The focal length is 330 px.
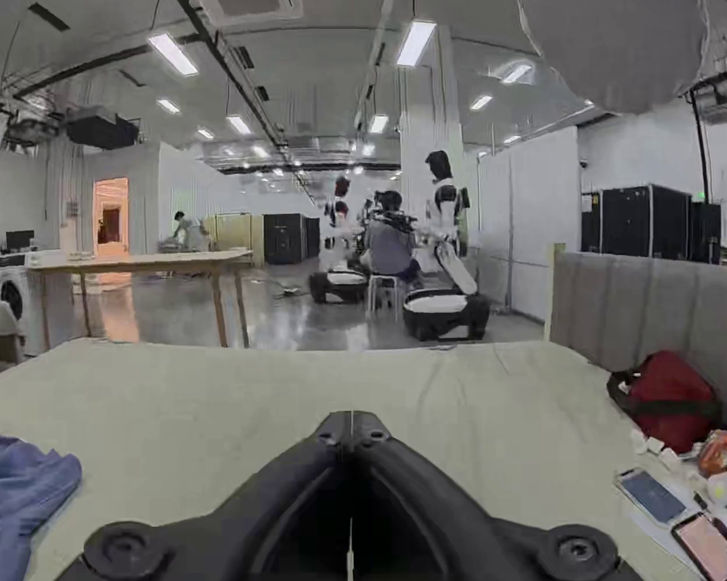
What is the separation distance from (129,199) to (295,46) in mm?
4928

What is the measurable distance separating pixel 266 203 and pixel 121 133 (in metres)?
3.90

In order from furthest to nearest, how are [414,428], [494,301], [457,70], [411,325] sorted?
[457,70] → [494,301] → [411,325] → [414,428]

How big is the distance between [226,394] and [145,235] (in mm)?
6992

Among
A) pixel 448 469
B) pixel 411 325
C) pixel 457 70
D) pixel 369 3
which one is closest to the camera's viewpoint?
pixel 448 469

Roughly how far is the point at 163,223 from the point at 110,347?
6371 mm

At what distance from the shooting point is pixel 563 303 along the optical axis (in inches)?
41.61

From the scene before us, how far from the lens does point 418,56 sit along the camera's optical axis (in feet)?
12.72

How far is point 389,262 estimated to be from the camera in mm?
3130

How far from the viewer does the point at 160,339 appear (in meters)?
2.69

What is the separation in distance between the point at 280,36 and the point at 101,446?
735.6cm

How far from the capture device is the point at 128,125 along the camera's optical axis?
532.3cm

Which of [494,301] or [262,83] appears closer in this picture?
[494,301]

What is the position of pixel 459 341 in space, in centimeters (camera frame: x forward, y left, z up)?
(257.1, -77.6, -41.2)

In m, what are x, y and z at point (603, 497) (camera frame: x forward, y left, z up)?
(0.374, -0.390, -0.339)

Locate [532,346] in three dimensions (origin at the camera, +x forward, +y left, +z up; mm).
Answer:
(1101, -618, -209)

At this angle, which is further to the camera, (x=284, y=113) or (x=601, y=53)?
(x=284, y=113)

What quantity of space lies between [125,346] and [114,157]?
732.6 centimetres

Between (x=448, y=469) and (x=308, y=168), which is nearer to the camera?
(x=448, y=469)

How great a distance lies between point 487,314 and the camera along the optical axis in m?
2.56

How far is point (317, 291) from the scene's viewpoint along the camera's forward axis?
3935mm

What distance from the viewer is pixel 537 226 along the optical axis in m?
2.82

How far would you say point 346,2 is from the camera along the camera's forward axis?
4.21 metres
